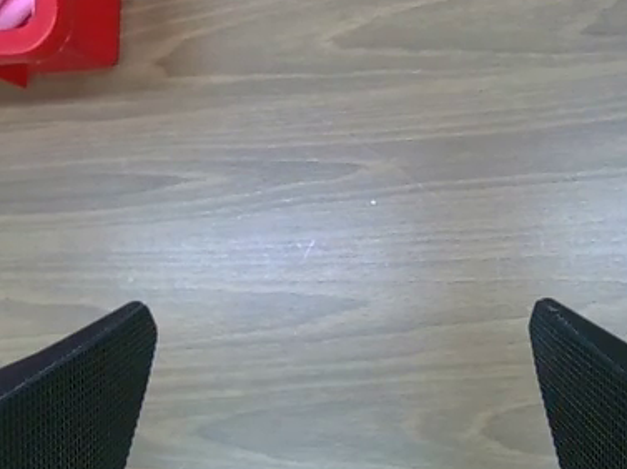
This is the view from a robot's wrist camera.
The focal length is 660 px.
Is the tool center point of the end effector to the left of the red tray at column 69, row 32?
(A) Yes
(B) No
B
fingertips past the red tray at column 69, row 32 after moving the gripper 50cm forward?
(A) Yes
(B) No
A
